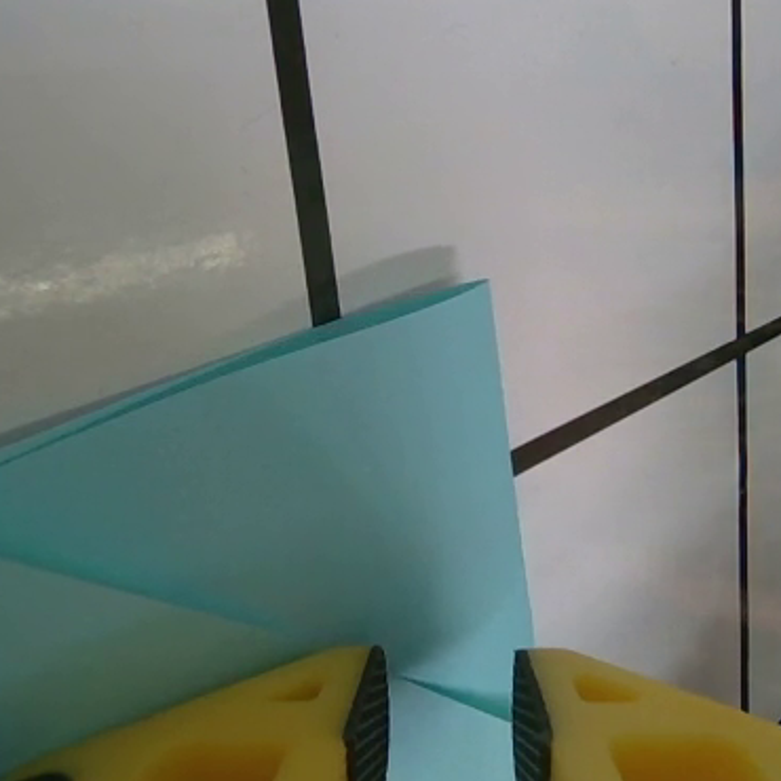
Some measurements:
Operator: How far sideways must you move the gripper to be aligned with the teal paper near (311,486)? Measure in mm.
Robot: Just about 15 millimeters left.
